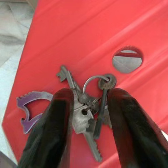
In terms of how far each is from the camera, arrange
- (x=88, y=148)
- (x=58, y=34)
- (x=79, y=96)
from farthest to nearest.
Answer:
(x=58, y=34)
(x=79, y=96)
(x=88, y=148)

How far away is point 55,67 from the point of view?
0.482 feet

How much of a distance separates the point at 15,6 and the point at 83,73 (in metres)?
0.898

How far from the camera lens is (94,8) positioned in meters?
0.163

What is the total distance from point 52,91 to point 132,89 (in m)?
0.076

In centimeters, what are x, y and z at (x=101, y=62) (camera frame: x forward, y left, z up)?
(13.9, -1.7, 2.2)

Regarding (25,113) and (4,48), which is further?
(4,48)

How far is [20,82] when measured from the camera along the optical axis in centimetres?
15.2

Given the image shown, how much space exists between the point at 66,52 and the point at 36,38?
4.6 cm

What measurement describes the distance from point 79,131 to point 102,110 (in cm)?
2.7

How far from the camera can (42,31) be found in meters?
0.167

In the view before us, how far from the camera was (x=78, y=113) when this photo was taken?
122mm

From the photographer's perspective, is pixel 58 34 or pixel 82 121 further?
pixel 58 34

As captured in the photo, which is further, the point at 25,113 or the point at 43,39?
the point at 43,39

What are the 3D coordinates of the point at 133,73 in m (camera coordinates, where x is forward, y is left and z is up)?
(0.132, -0.047, 0.010)

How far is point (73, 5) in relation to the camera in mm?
170

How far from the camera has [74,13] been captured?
0.166m

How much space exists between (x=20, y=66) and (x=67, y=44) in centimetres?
5.9

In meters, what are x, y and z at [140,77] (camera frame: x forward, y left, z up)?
(0.129, -0.052, 0.006)

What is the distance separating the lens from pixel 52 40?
0.521ft

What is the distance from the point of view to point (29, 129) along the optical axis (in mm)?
133

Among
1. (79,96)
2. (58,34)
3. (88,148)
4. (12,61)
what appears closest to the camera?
(88,148)

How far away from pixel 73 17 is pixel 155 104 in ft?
0.419
